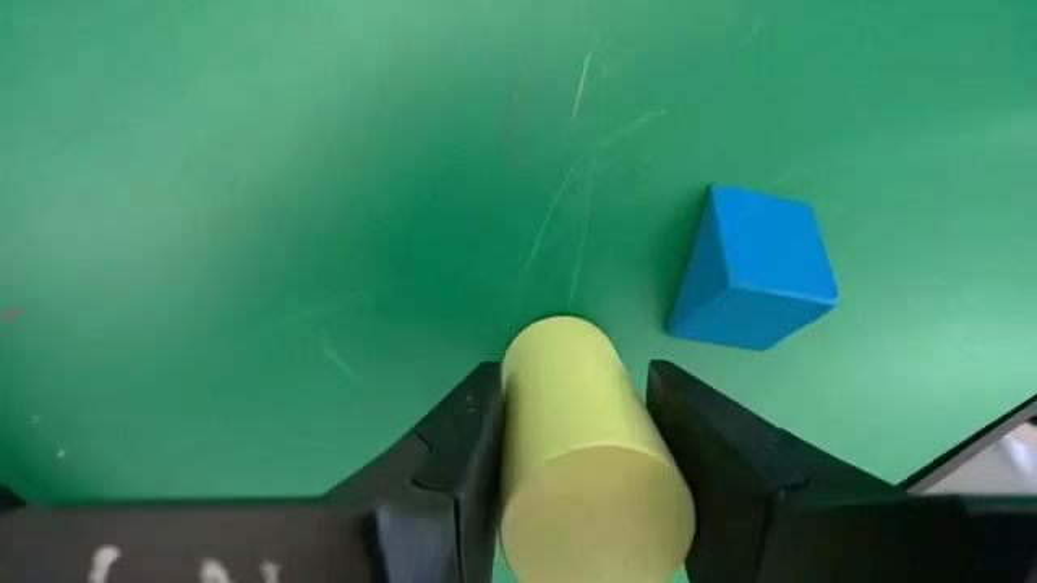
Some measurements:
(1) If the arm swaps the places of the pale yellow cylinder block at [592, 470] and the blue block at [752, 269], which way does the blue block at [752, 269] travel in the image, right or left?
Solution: left
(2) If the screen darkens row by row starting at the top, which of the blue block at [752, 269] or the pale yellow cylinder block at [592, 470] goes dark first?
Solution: the blue block
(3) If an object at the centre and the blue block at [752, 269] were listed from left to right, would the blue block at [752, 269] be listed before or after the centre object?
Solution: after
